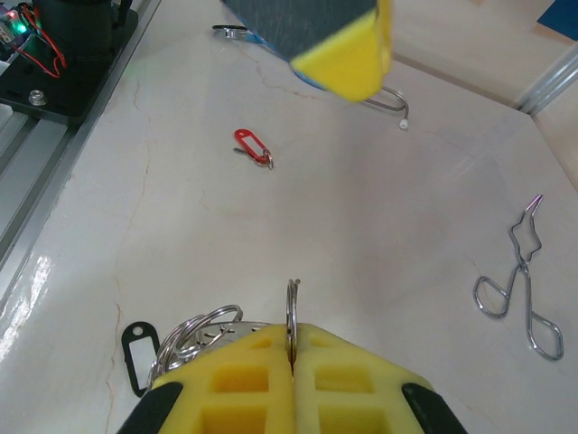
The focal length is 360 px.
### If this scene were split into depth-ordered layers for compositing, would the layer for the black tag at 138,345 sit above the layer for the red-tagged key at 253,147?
yes

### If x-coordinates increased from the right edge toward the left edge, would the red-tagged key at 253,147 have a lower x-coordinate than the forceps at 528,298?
no

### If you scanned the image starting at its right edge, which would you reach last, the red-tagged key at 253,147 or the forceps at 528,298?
the red-tagged key

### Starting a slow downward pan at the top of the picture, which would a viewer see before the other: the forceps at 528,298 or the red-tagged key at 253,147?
the red-tagged key

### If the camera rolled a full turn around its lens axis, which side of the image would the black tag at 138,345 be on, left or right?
left

